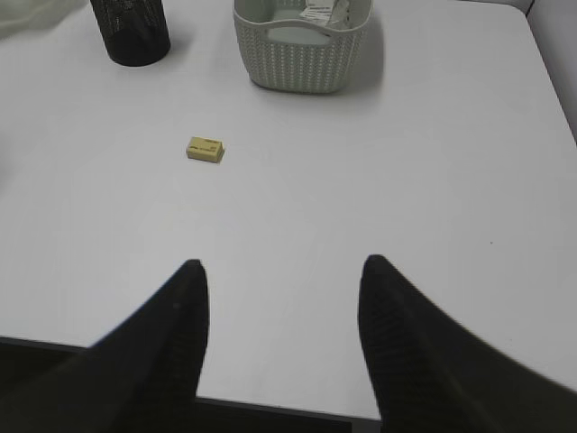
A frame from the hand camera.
Please report the distance between the lens and pixel (294, 283). (in cm) Number only.
36.3
From pixel (50, 110), how far is pixel (294, 283)? (in cm) Number only.
33.8
Camera-to-pixel (233, 104) range? (in cm) Number only.
49.9
